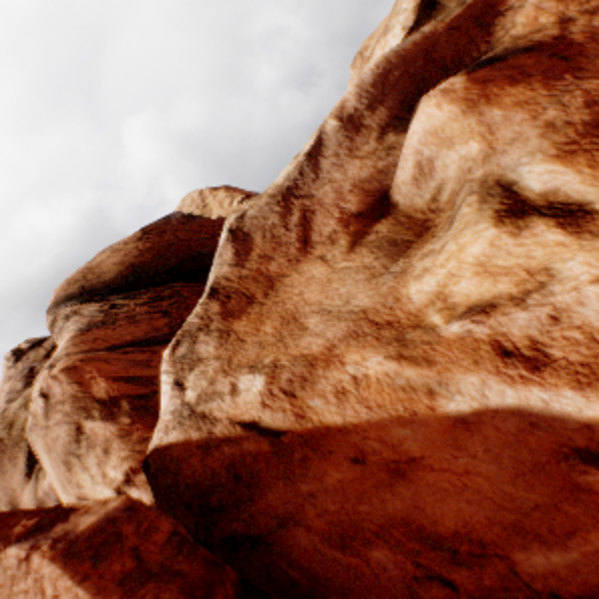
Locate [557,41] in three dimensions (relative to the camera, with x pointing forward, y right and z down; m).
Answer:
(7.01, 2.67, -2.71)

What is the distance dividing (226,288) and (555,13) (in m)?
4.77

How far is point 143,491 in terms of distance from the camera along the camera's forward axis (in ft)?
29.5

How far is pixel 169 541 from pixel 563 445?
3.26m

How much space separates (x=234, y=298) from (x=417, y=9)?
14.7 feet

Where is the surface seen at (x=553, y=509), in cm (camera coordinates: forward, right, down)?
(514, 192, 160)

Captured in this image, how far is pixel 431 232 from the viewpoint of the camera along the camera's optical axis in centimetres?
719

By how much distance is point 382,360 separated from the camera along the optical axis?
6.24 metres

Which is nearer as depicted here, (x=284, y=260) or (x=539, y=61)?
(x=539, y=61)

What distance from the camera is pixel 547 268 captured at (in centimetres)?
593

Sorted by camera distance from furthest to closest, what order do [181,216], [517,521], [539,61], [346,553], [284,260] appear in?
[181,216], [284,260], [539,61], [346,553], [517,521]

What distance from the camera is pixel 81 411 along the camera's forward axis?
10.1m

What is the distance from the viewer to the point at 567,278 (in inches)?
228

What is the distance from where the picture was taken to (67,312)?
46.9 ft

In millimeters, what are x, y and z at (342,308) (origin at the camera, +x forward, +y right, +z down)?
(7022, 439, 94)

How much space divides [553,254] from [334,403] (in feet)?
7.89

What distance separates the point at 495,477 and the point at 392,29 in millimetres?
6175

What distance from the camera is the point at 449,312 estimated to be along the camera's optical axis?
6.30m

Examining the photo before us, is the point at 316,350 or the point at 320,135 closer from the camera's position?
the point at 316,350

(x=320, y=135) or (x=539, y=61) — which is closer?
(x=539, y=61)

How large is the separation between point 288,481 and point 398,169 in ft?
12.1

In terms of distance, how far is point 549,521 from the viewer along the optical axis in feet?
16.7

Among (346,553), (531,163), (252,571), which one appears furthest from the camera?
(531,163)
